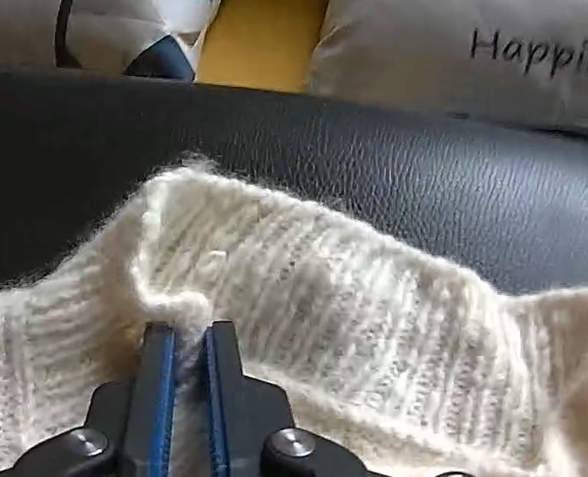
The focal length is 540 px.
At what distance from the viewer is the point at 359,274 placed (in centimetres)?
13.2

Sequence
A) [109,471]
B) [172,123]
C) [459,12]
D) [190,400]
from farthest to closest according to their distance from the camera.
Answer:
[459,12], [172,123], [190,400], [109,471]

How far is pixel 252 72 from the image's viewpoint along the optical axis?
461 millimetres

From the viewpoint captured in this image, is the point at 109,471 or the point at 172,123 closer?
the point at 109,471

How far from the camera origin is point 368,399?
0.397 ft

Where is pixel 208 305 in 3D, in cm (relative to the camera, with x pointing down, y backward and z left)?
(1.6, -12.6, 2.0)

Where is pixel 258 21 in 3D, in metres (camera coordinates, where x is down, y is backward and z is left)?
(-0.216, -0.503, 0.031)

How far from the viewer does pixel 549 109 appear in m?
0.362

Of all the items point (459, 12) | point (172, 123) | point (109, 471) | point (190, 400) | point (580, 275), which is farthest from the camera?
point (459, 12)

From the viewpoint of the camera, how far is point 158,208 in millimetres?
137

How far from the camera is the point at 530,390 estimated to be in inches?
4.82

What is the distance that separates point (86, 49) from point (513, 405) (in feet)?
1.386

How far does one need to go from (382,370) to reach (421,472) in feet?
0.087

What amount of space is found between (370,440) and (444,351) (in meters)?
0.028

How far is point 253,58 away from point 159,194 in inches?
14.40

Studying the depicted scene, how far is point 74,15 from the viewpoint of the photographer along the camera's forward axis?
1.343 ft

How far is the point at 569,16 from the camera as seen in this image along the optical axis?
335 mm

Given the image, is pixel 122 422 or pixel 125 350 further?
pixel 125 350

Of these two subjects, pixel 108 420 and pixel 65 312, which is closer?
pixel 108 420

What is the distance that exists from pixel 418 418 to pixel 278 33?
0.441 metres

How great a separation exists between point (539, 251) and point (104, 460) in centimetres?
14.3

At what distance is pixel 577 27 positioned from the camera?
335 millimetres

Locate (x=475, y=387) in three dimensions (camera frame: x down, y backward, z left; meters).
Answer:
(0.037, -0.123, -0.045)
